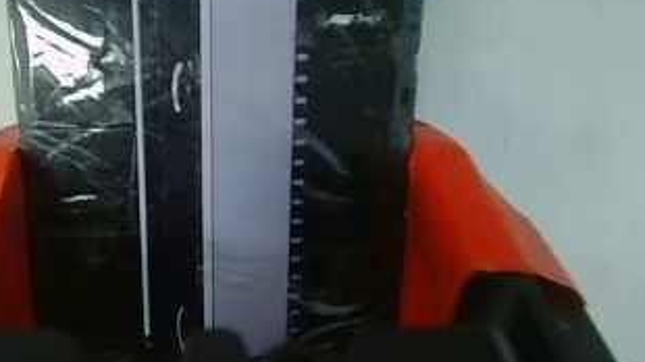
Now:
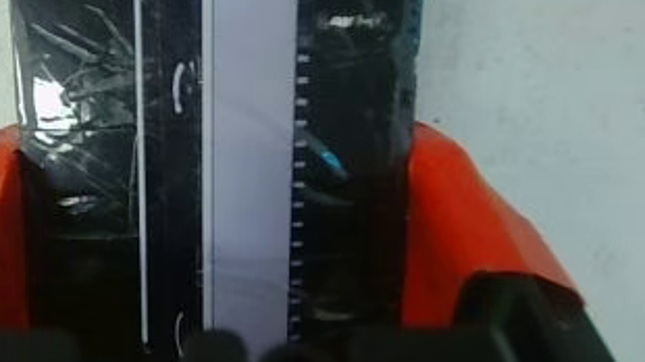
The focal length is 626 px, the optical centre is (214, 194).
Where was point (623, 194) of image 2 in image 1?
[615, 93]
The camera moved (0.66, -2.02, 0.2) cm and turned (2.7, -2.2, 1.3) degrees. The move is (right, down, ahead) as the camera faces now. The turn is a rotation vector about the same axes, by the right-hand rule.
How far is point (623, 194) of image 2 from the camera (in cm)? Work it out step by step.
In image 1: (615, 93)
Lens distortion: small
Corrected for the turn = (615, 93) rotated by (-2.7, 2.2, -1.3) degrees = (645, 111)
Shift in y = 111 − 194 = -83 px
Pixels from centre = 111 − 194 = -83 px
Depth = (focal length × move down − pixels from centre × move ahead) / shift = (626 × (-2.02) − (-83) × 0.2) / (-83) = (-1264.52 − (-16.6)) / (-83) = -1247.92 / (-83) = 15.0 cm
